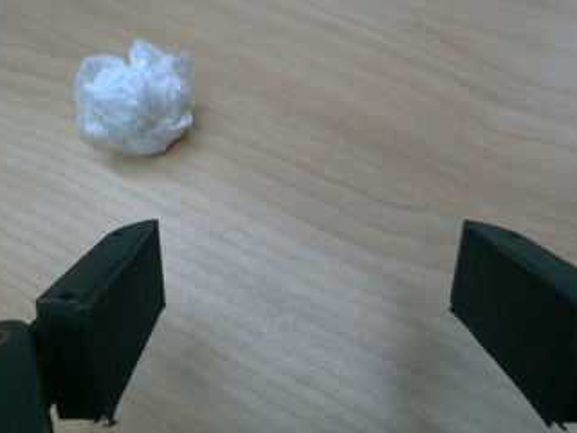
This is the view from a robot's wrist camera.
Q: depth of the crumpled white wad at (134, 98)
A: Around 124 millimetres.
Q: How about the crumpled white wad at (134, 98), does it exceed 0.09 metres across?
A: No
